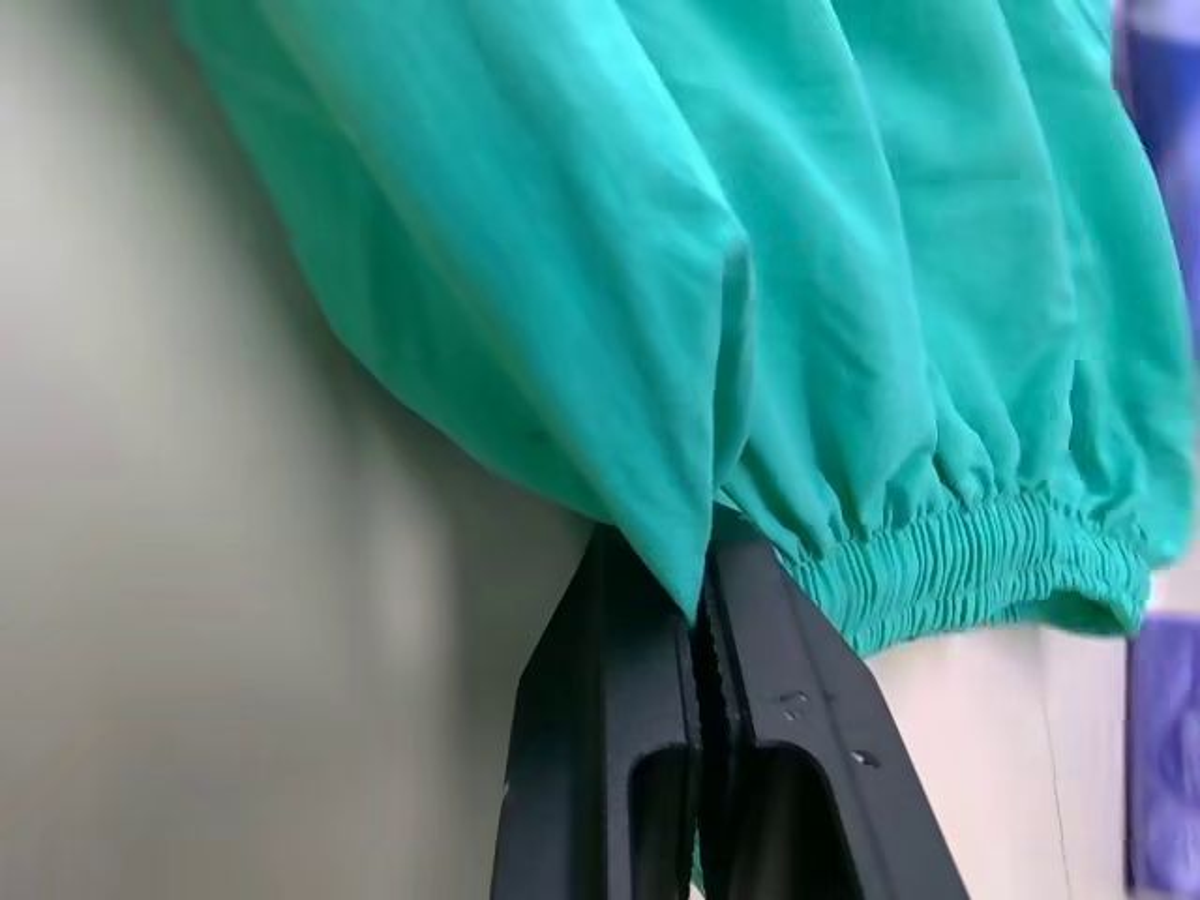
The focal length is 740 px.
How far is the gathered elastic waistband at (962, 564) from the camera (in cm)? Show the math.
True size ~ 2.2 cm
Endpoints: (957, 500), (968, 629)
Size in the image = sqrt((968 - 957)**2 + (629 - 500)**2) = 129 px
Distance from the camera = focal length * true size / size in the image = 740 * 2.2 / 129 = 12.6 cm
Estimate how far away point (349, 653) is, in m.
0.08
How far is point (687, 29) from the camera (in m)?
0.09
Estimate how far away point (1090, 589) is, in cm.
14.4
